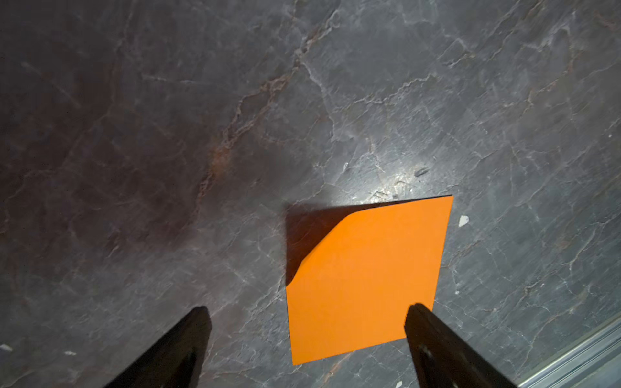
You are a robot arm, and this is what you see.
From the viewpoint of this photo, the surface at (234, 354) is 15 cm away.
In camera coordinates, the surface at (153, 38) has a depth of 9 cm.
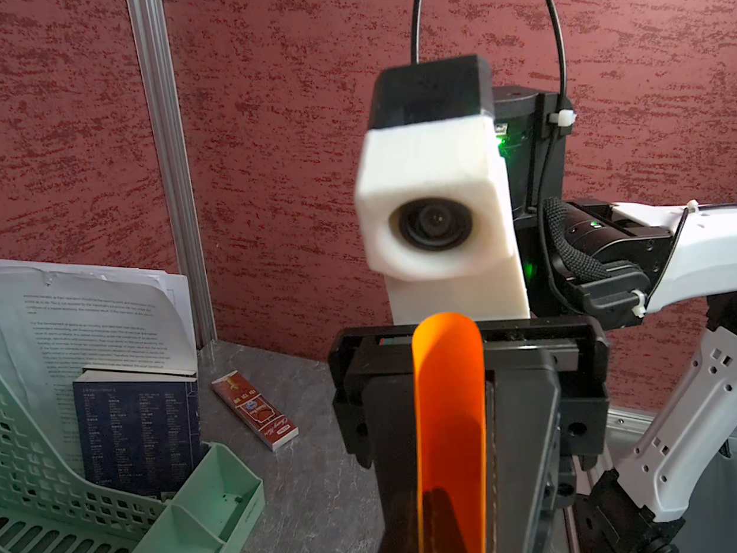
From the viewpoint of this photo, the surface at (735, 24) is 47 cm away.
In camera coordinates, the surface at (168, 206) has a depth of 79 cm.
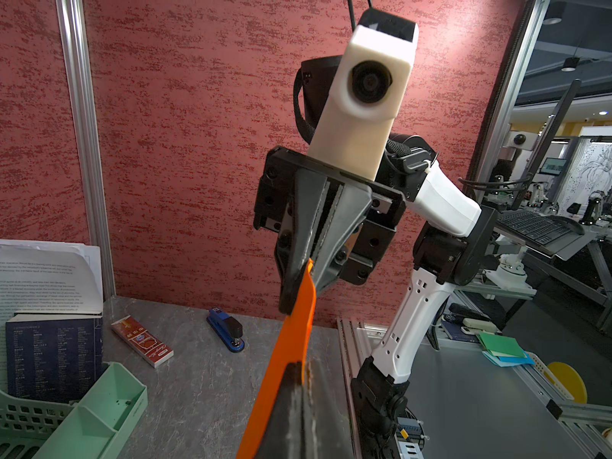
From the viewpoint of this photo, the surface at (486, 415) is 61 cm away.
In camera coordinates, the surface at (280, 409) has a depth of 7 cm.
